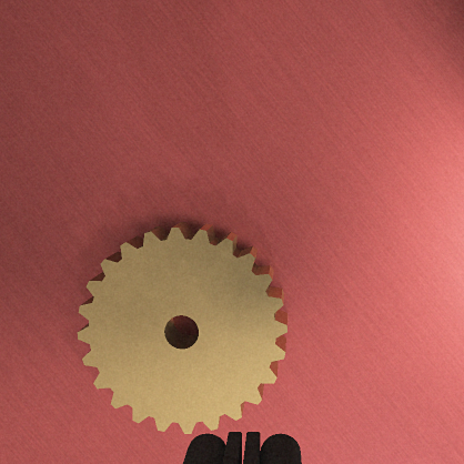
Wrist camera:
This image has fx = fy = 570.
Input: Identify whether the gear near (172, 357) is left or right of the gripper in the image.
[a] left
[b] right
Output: [a]
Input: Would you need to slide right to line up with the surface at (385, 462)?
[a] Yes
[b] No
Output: [a]
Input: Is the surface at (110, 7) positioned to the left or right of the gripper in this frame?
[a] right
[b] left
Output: [b]
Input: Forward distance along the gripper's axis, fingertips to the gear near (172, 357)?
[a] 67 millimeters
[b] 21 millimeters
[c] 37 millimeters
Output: [c]
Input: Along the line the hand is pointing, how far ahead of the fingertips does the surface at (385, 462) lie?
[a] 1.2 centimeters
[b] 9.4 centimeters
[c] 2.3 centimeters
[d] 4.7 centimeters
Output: [d]
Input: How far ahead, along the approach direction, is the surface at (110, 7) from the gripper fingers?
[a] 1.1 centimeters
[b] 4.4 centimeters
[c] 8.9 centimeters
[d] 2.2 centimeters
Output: [b]
